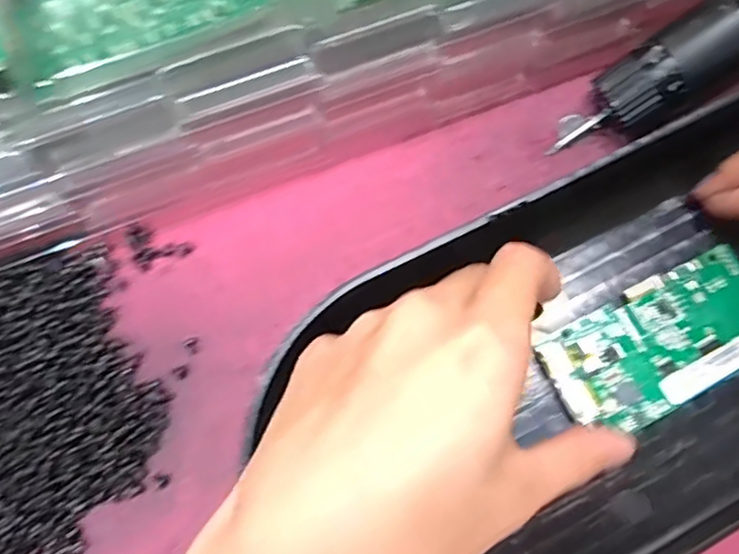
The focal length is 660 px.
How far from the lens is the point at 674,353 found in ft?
0.834

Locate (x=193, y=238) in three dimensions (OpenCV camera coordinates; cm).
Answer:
(-7.3, -1.6, 28.5)

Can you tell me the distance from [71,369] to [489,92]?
209 mm

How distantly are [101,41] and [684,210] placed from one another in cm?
24.7

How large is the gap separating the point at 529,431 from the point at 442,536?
0.084m

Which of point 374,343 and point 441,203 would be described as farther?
point 441,203

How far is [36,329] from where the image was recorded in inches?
10.50

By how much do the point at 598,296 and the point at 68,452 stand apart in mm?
213

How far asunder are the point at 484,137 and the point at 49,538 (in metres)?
0.233

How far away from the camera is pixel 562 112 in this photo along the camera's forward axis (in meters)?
0.298

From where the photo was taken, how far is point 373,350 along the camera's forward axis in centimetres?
19.5

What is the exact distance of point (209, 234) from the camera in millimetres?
284

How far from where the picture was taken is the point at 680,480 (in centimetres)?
24.9

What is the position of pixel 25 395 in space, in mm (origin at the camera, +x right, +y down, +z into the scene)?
(-126, 44, 258)

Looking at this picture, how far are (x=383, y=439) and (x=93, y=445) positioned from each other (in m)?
0.135

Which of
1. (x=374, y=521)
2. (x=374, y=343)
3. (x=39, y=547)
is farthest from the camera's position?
(x=39, y=547)

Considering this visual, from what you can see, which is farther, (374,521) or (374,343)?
(374,343)

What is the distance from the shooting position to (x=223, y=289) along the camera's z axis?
27.9cm

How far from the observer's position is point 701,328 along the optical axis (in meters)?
0.256

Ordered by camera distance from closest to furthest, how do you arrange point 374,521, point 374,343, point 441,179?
1. point 374,521
2. point 374,343
3. point 441,179

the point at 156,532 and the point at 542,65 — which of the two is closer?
the point at 156,532

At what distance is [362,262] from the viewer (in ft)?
0.913

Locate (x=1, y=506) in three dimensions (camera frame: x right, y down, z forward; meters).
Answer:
(-0.130, 0.081, 0.250)
